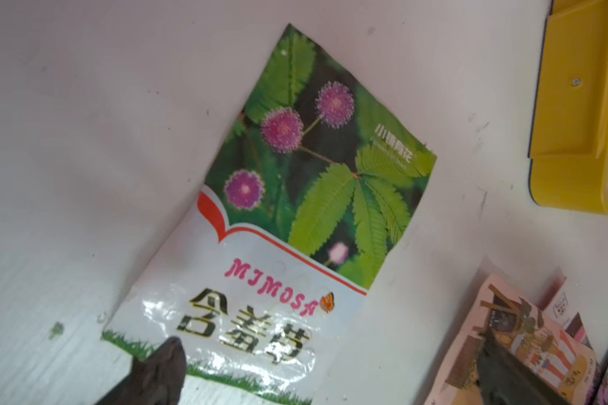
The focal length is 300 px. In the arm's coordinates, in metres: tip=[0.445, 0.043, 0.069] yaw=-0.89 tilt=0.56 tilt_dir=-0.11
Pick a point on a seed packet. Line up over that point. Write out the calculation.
Seed packet: at (255, 282)
Where the gripper would land: (281, 288)
Gap right in the image ≈ -0.012 m
Gap up in the image ≈ 0.004 m
Image right, in the arm's axes = (cos(yaw), sin(yaw)) = (cos(-0.89), sin(-0.89)) = (0.629, -0.777)
Image up, in the arm's axes = (-sin(yaw), cos(yaw)) = (0.777, 0.629)
Move = gap right × image right + gap up × image up = -0.012 × (0.629, -0.777) + 0.004 × (0.777, 0.629) = (-0.004, 0.012) m
New position = tip + move = (0.445, 0.043) + (-0.004, 0.012) = (0.441, 0.055) m
Length of the move = √((-0.004)² + 0.012²) = 0.013 m
Lined up before moving (within 0.02 m)? 0.013 < 0.02, so yes
